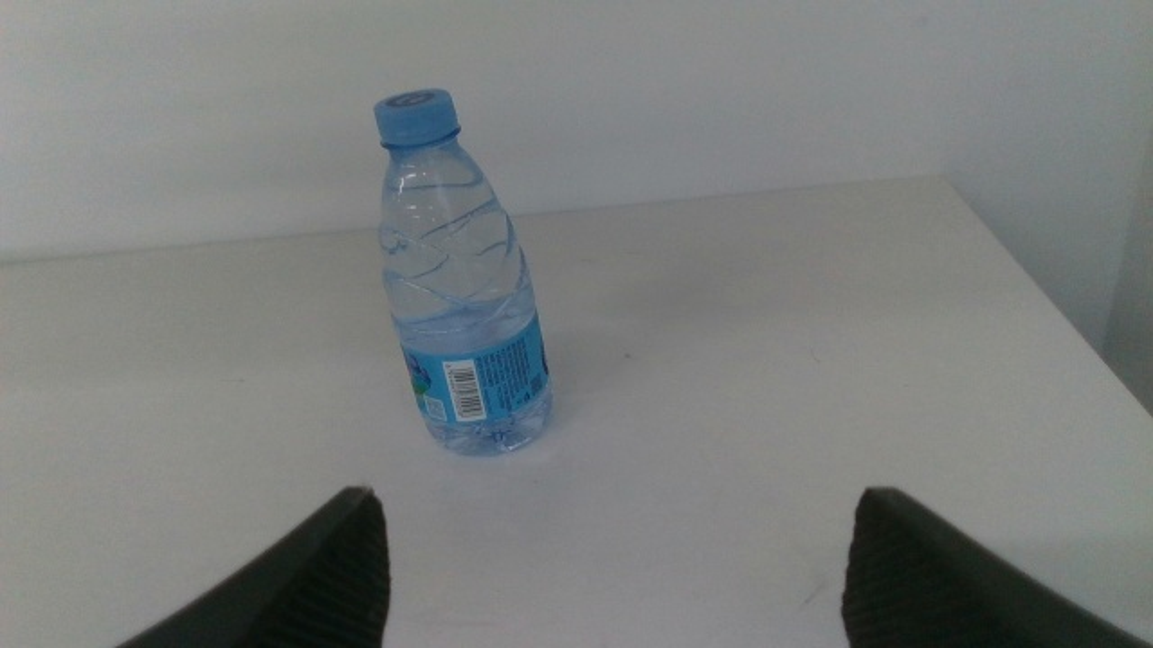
The span of the bottle along its longest direction is 0.17 meters.
Edge to edge, the bottle spans 0.06 meters.
The camera is separated from the blue cap by 0.31 meters.
